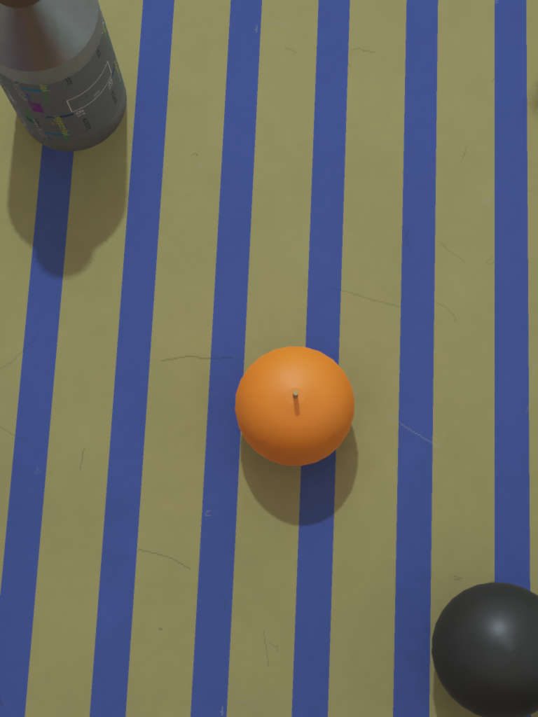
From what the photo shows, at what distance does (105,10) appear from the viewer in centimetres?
63.0

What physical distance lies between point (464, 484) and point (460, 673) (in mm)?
108

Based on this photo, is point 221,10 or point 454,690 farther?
point 221,10

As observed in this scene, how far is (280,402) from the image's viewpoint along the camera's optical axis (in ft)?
1.72

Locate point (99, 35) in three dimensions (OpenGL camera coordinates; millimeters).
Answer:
(-84, 160, -531)

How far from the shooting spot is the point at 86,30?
1.697 ft

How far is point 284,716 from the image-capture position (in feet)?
1.79

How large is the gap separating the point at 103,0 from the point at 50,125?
0.337ft

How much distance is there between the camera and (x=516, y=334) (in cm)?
58.6

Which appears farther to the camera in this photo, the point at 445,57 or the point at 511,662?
the point at 445,57

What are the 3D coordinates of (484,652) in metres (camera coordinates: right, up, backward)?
(0.099, -0.135, -0.492)

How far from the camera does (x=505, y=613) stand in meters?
0.50

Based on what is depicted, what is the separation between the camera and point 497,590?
1.679ft

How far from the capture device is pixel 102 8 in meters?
0.63

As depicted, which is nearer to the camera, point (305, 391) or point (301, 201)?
point (305, 391)

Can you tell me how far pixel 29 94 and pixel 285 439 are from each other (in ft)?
0.71

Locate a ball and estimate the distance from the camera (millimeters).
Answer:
(490,650), 491 millimeters

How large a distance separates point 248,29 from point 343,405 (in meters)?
0.24
